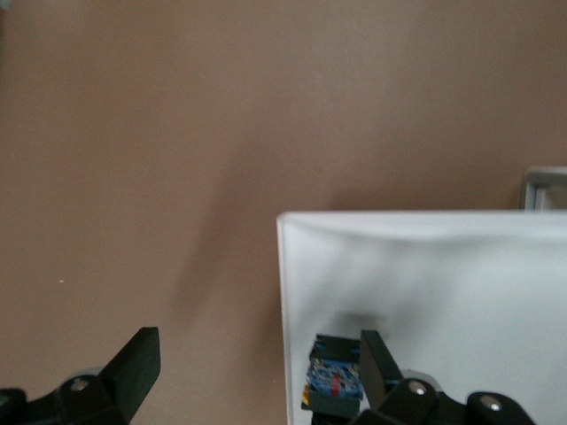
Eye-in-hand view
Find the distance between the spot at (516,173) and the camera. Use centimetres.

I'd say 32.3 centimetres.

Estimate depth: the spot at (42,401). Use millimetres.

Depth: 106 millimetres.

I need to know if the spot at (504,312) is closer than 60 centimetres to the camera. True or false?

True

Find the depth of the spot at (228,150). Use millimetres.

Approximately 372 millimetres.

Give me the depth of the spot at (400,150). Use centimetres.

The camera is 33.9 centimetres from the spot at (400,150).

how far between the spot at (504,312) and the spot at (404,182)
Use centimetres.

About 15.5 centimetres apart.

